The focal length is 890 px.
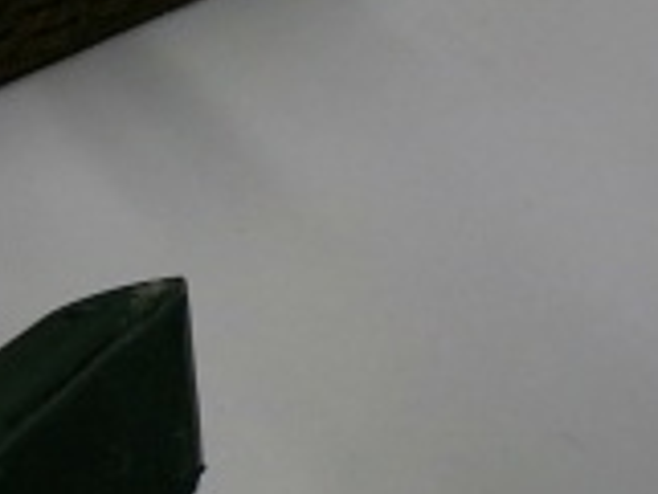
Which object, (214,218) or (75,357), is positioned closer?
(75,357)

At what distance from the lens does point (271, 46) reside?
40.2 cm

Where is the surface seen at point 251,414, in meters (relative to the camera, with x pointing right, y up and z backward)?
(-0.022, -0.051, -0.282)

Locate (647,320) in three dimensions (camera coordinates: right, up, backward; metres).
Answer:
(0.102, -0.024, -0.272)

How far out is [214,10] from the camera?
1.403 feet

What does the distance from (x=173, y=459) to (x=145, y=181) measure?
0.280 meters

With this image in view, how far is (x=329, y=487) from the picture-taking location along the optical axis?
26.1 cm

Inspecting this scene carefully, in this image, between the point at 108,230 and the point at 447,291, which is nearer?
the point at 447,291

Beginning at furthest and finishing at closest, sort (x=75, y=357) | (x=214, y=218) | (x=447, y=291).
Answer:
(x=214, y=218), (x=447, y=291), (x=75, y=357)

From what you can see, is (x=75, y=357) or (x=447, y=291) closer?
(x=75, y=357)

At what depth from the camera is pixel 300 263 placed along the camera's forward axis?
12.50 inches

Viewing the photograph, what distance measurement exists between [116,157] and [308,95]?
7.7 cm

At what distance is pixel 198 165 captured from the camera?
0.360 meters

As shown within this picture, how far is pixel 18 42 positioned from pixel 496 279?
0.231 metres

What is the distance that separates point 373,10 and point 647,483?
0.252 metres

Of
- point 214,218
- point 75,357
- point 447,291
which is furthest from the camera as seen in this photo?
point 214,218

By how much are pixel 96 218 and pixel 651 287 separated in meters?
0.202

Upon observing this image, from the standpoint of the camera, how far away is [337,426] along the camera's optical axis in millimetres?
272

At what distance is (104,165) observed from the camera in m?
0.369

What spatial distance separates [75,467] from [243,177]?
0.919 feet

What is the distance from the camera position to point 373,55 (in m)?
0.386

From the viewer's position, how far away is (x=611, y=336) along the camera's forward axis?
27.1 centimetres

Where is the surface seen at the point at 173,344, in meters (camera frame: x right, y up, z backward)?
(-0.014, -0.009, -0.087)
